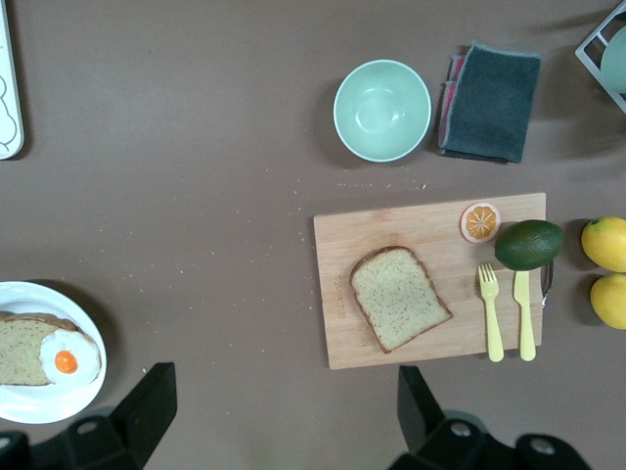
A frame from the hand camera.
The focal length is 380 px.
**Is the gap between the fingertips and the wooden cutting board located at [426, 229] smaller than 1000 millimeters? (yes/no)**
yes

